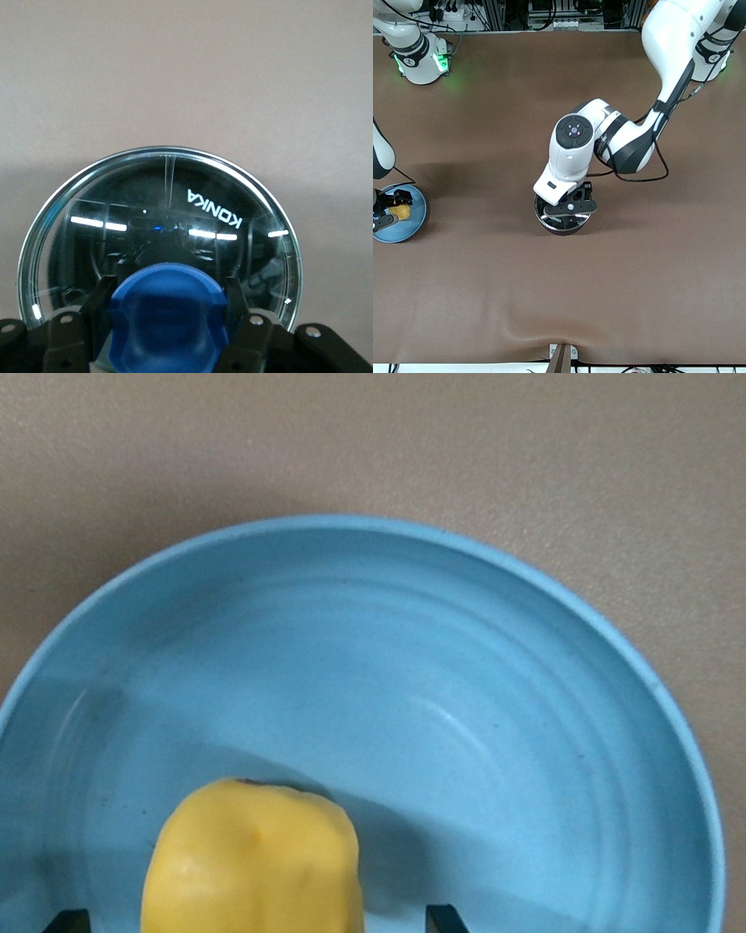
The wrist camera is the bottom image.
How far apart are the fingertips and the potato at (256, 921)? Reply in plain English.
The gap between the jaw tips and the potato at (256, 921) is about 0.036 meters.
